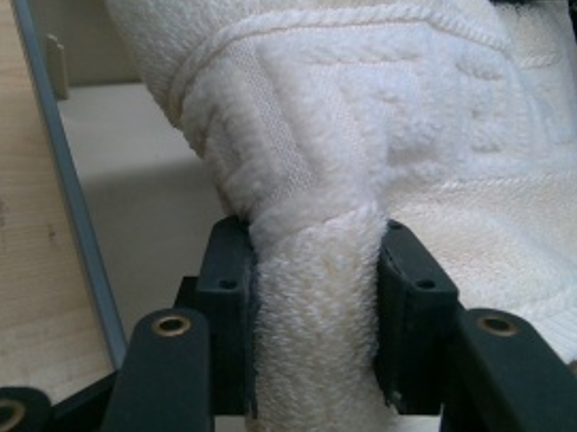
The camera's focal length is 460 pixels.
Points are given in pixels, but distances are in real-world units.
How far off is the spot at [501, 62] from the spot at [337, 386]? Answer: My estimate is 11.6 cm.
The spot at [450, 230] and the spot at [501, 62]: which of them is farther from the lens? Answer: Probably the spot at [501, 62].
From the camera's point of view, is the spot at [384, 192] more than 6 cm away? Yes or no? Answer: yes
